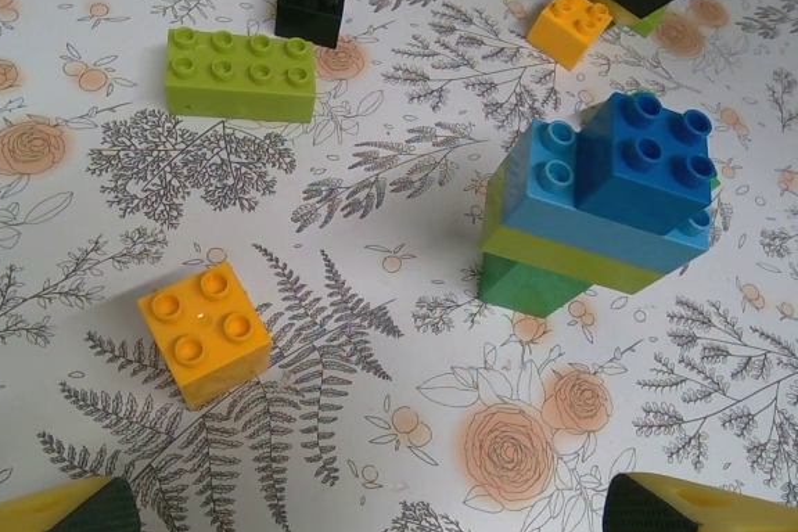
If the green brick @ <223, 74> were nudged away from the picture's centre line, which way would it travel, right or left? left
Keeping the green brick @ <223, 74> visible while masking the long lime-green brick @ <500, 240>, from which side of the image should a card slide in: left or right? right
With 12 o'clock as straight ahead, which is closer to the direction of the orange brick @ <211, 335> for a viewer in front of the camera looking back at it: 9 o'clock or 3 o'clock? 3 o'clock
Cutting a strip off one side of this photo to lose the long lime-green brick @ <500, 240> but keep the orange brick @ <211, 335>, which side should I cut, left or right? right
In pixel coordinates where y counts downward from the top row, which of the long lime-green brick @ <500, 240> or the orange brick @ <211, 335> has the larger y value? the orange brick
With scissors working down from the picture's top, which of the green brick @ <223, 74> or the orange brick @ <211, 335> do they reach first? the green brick
